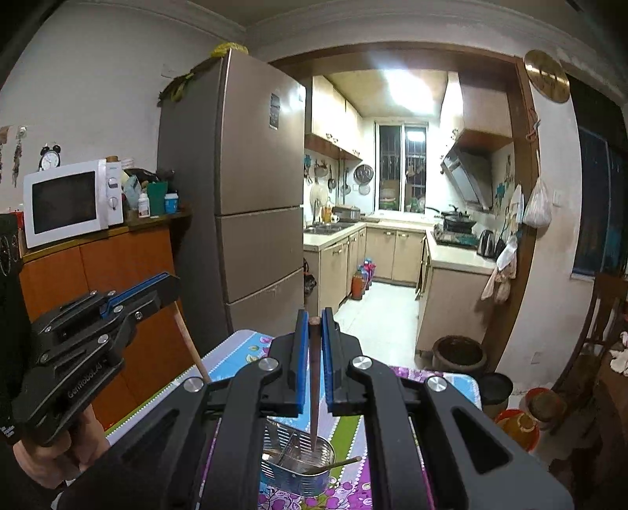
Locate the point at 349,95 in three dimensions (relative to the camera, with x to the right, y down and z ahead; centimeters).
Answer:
(39.0, -184.8, 224.8)

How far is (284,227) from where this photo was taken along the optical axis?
1.16 m

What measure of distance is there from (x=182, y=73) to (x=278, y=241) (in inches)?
48.55

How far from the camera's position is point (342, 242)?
220.4cm

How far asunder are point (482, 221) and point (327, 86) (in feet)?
6.23

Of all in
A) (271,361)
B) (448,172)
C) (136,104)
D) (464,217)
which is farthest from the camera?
(448,172)

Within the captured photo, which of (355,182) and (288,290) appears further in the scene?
(355,182)

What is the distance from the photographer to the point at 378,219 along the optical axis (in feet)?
10.36

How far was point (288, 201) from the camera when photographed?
1153 mm

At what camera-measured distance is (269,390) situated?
0.07 m

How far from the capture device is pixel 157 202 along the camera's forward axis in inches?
30.39

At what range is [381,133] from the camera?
3.08 m

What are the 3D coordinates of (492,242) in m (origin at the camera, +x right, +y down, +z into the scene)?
(1.323, -0.127, 1.440)

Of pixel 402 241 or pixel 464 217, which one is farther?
pixel 402 241

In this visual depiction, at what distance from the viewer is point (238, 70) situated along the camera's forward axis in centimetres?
69.1

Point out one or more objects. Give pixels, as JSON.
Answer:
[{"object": "metal holder", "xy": [298, 471]}]

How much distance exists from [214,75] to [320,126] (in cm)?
130.9

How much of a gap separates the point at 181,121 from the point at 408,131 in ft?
10.16
